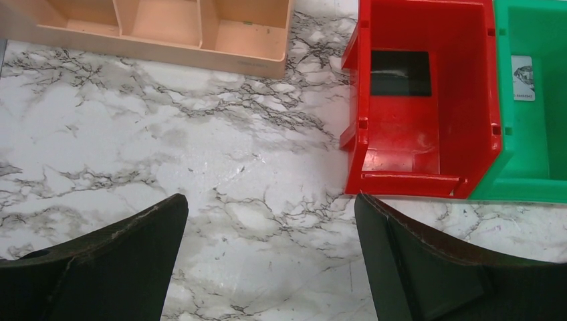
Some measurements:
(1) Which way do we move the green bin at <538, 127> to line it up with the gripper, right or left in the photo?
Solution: left
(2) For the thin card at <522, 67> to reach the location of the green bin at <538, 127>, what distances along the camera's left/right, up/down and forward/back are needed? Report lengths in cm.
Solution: right: 1.1 centimeters; down: 6.9 centimeters; back: 0.8 centimeters
